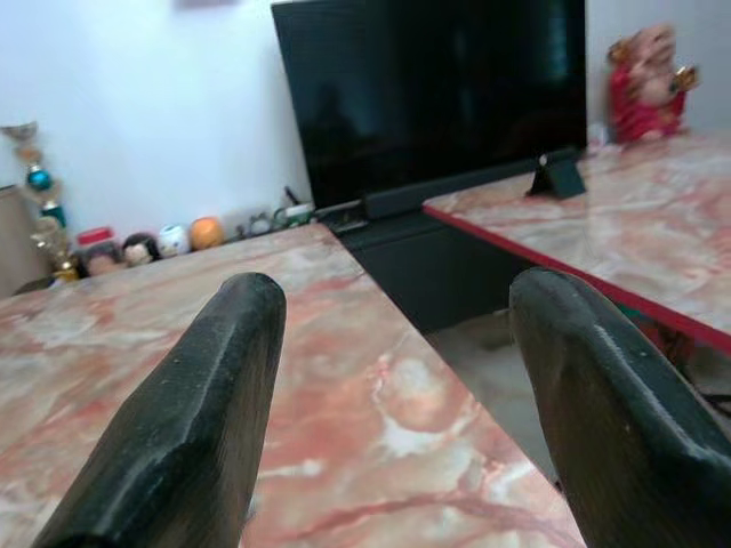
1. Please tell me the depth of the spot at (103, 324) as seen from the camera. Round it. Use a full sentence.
Relative to the camera, the spot at (103, 324) sits at a depth of 64 cm.
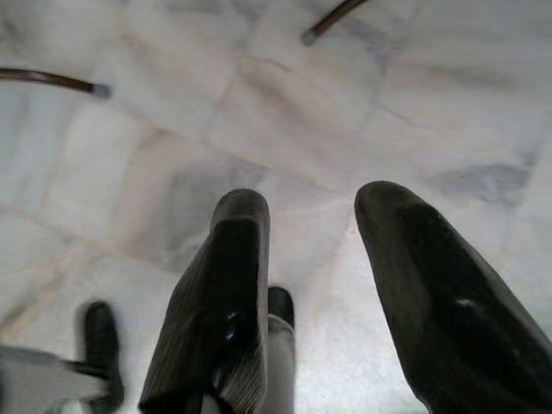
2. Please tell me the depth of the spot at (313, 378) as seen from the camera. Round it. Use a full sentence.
Relative to the camera, the spot at (313, 378) sits at a depth of 60 cm.
